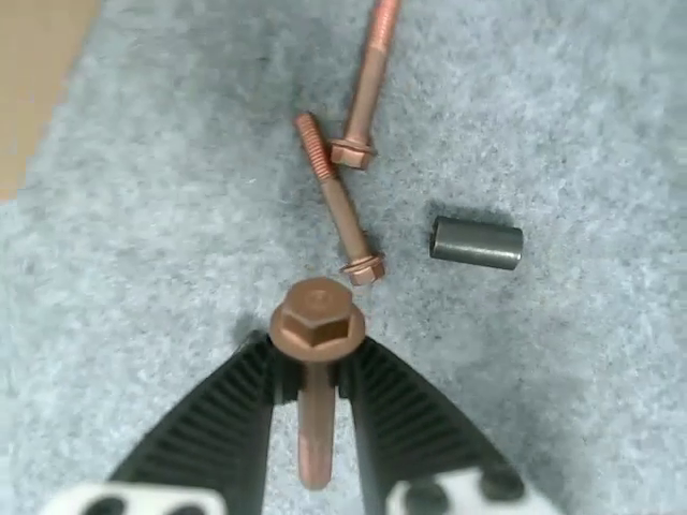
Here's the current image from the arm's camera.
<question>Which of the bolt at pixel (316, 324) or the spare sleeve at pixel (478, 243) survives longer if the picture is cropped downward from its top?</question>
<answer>the bolt</answer>
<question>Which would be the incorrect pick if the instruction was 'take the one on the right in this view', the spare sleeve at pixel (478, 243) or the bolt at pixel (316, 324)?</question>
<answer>the bolt</answer>
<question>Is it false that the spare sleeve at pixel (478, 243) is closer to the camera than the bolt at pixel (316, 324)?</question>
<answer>yes</answer>
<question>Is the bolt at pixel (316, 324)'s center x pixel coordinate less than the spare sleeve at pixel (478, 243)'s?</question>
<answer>yes</answer>
